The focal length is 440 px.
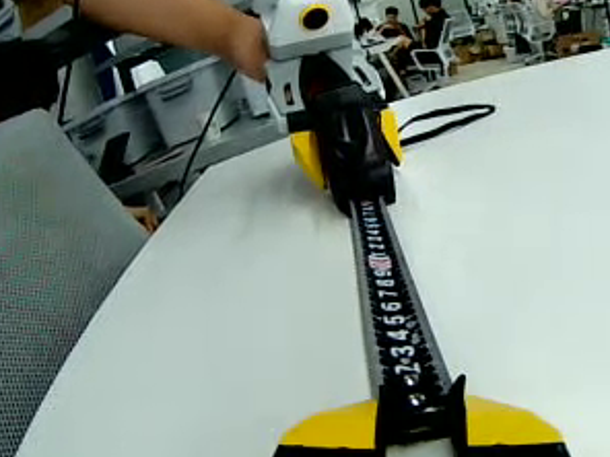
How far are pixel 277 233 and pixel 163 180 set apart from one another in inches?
37.90

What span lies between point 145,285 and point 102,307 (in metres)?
0.041

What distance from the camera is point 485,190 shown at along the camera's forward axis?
0.259m

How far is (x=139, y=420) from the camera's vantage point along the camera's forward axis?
0.578 feet

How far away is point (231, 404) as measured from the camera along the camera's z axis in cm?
16.8

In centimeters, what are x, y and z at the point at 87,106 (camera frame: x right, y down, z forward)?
(-133.4, -66.8, 229.2)

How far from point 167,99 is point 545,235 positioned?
4.468 ft

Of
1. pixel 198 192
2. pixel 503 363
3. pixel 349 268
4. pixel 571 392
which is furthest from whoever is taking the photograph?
pixel 198 192

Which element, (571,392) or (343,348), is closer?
(571,392)

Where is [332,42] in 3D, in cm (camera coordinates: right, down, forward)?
(1.7, -14.9, 32.8)

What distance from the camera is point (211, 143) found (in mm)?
1205

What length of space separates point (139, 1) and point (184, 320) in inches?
12.66

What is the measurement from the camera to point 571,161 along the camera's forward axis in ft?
0.816

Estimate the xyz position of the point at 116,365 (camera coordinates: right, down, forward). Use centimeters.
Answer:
(-11.2, 7.7, 22.6)

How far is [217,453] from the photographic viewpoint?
0.475 feet

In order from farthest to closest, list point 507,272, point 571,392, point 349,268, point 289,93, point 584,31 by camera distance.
point 584,31 > point 289,93 > point 349,268 > point 507,272 > point 571,392

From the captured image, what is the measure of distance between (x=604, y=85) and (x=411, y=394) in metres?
0.463

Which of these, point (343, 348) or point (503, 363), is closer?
point (503, 363)

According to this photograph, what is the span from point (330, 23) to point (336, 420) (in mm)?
298

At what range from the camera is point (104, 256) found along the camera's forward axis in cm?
38.4

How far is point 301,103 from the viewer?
340mm

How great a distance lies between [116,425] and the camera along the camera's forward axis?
0.178 m

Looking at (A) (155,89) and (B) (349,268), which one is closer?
(B) (349,268)
